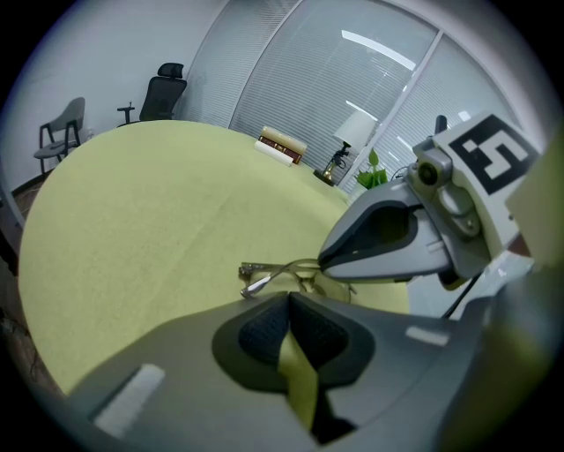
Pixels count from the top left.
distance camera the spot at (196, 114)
approx. 1079 mm
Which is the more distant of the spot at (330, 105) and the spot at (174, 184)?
the spot at (330, 105)
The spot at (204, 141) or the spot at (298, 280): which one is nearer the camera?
the spot at (298, 280)
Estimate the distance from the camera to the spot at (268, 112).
approx. 837 mm
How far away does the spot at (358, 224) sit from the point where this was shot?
approx. 115 mm
